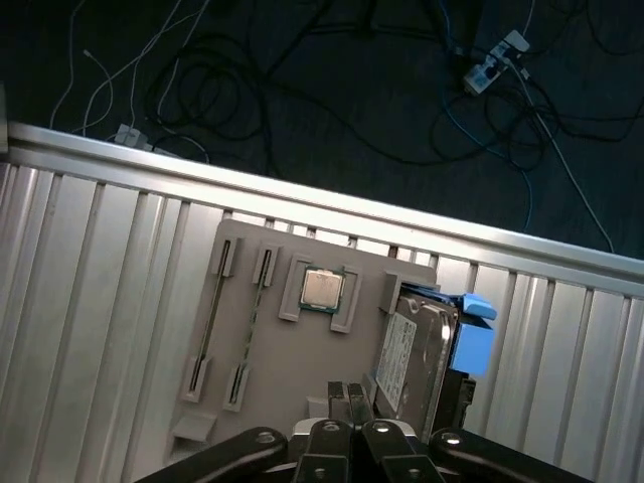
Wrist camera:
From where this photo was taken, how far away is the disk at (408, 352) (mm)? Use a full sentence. The z-distance from the camera to the disk at (408, 352) is 275 millimetres.
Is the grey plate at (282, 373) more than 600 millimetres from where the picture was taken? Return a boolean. false
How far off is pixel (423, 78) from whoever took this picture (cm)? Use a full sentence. Pixel (423, 78) lies at roughly 123.0 centimetres from the camera.
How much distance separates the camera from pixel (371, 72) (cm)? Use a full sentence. From the lens, pixel (371, 72) is about 122.3 centimetres away.
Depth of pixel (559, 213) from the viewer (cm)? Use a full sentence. Looking through the camera, pixel (559, 213) is about 124.2 centimetres away.
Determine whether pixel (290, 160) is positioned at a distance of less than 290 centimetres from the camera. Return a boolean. true
